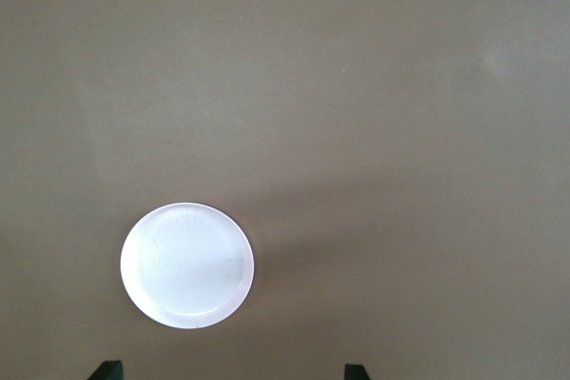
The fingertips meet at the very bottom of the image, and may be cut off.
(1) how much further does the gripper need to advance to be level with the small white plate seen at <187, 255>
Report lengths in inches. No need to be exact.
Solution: 15 in.
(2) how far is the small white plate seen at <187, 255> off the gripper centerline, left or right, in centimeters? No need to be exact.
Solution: Left 9 cm.
